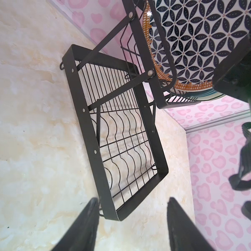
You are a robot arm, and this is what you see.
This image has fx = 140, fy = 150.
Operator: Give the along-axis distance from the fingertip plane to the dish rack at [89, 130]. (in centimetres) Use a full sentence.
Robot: For the fingertips to be even with the dish rack at [89, 130], the arm must advance 22.1 cm.
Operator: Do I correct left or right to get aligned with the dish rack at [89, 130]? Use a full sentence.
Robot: Relative to my fingers, the dish rack at [89, 130] is on my left.
